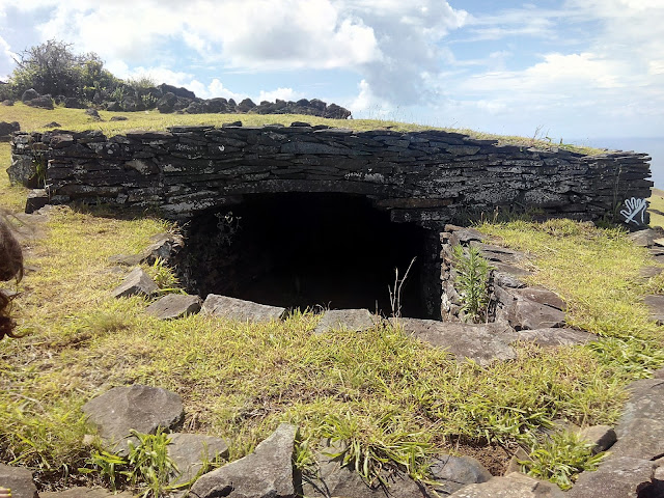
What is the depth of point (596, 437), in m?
2.422
